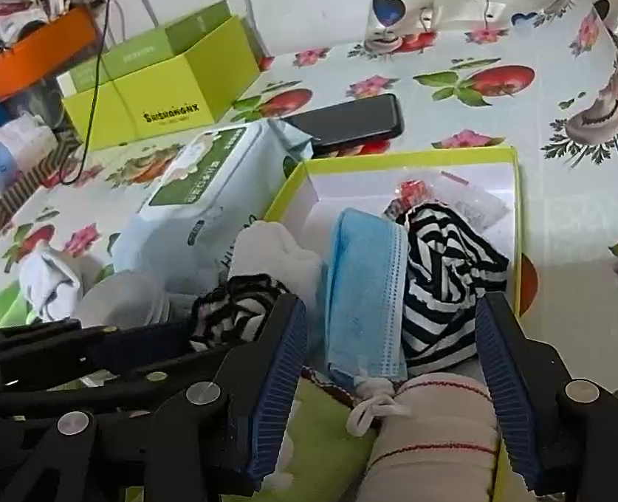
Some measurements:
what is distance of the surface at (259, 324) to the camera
Around 18.4 cm.

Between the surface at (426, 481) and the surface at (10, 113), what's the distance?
Around 95.2 cm.

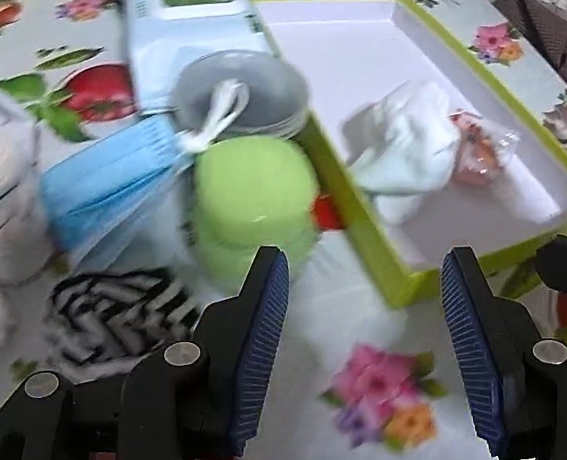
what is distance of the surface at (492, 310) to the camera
Around 9.0 cm.

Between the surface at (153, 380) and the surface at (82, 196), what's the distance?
Around 15.3 cm.

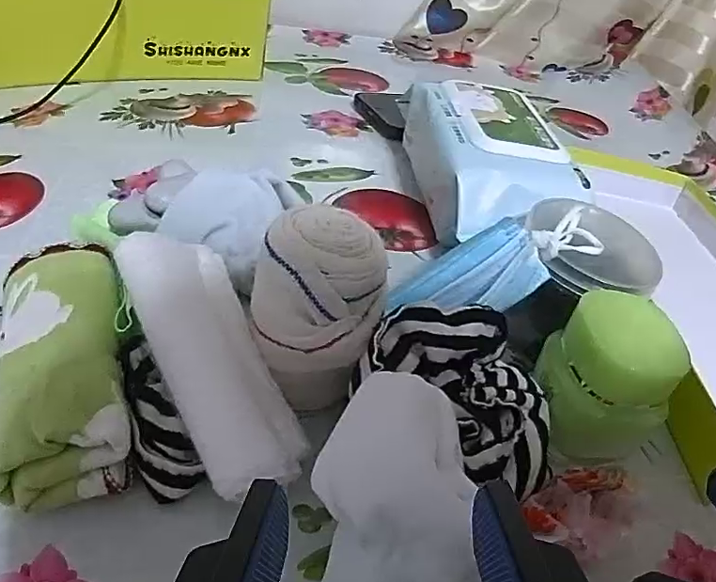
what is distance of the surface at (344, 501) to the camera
Around 14.7 cm.

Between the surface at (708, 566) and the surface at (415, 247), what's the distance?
Around 22.5 cm.

